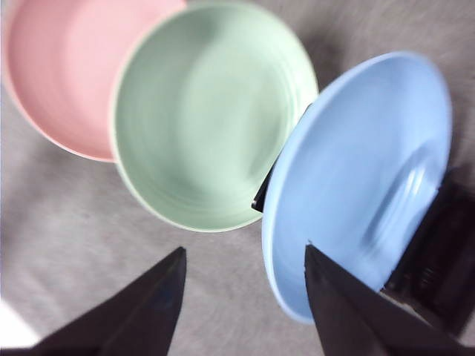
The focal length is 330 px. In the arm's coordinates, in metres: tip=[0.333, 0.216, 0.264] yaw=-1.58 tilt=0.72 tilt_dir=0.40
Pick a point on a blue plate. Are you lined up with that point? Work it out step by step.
Blue plate: at (360, 168)
Where the gripper would land if lowered straight down: (299, 264)
Gap right in the picture ≈ 0.045 m
Gap up in the picture ≈ 0.072 m
Picture right, in the arm's axes = (cos(yaw), sin(yaw)) = (cos(-1.58), sin(-1.58)) = (-0.009, -1.000)
Picture up, in the arm's axes = (-sin(yaw), cos(yaw)) = (1.000, -0.009)
Move = gap right × picture right + gap up × picture up = 0.045 × (-0.009, -1.000) + 0.072 × (1.000, -0.009) = (0.072, -0.046) m
Goal = tip + move = (0.333, 0.216) + (0.072, -0.046) = (0.405, 0.170) m
Length of the move = √(0.072² + (-0.046)²) = 0.085 m
Lined up (within 0.02 m)? 0.085 ≥ 0.02, so no
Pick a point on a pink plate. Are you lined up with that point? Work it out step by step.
Pink plate: at (67, 47)
Where the gripper would land if lowered straight down: (299, 264)
Gap right in the picture ≈ -0.223 m
Gap up in the picture ≈ 0.211 m
Picture right, in the arm's axes = (cos(yaw), sin(yaw)) = (cos(-1.58), sin(-1.58)) = (-0.009, -1.000)
Picture up, in the arm's axes = (-sin(yaw), cos(yaw)) = (1.000, -0.009)
Move = gap right × picture right + gap up × picture up = -0.223 × (-0.009, -1.000) + 0.211 × (1.000, -0.009) = (0.213, 0.221) m
Goal = tip + move = (0.333, 0.216) + (0.213, 0.221) = (0.546, 0.437) m
Length of the move = √(0.213² + 0.221²) = 0.307 m
Lined up (within 0.02 m)? 0.307 ≥ 0.02, so no
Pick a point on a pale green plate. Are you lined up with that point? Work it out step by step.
Pale green plate: at (215, 89)
Where the gripper would land if lowered straight down: (299, 264)
Gap right in the picture ≈ -0.070 m
Gap up in the picture ≈ 0.152 m
Picture right, in the arm's axes = (cos(yaw), sin(yaw)) = (cos(-1.58), sin(-1.58)) = (-0.009, -1.000)
Picture up, in the arm's axes = (-sin(yaw), cos(yaw)) = (1.000, -0.009)
Move = gap right × picture right + gap up × picture up = -0.070 × (-0.009, -1.000) + 0.152 × (1.000, -0.009) = (0.153, 0.069) m
Goal = tip + move = (0.333, 0.216) + (0.153, 0.069) = (0.486, 0.285) m
Length of the move = √(0.153² + 0.069²) = 0.168 m
Lined up (within 0.02 m)? 0.168 ≥ 0.02, so no
